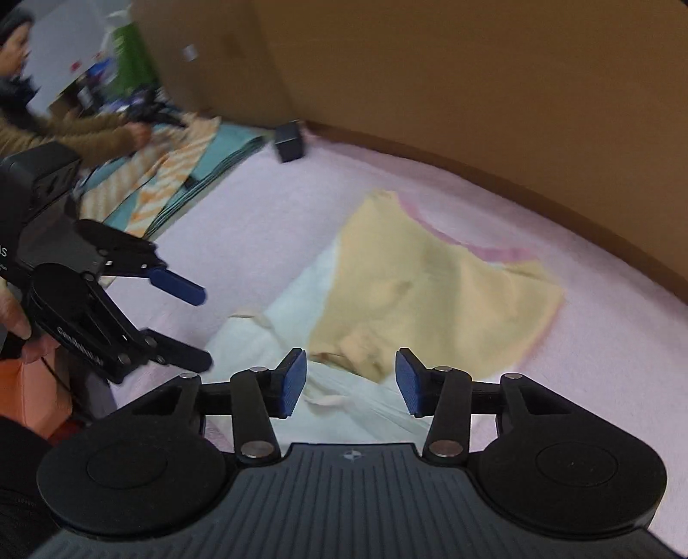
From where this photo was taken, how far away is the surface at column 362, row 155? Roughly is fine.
44 cm.
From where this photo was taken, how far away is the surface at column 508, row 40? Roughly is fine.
17 cm.
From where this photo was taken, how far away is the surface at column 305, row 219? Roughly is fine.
40 cm.
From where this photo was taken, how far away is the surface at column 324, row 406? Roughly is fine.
24 cm.
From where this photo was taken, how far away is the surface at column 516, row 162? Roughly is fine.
27 cm.
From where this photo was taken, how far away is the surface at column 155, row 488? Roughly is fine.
4 cm.
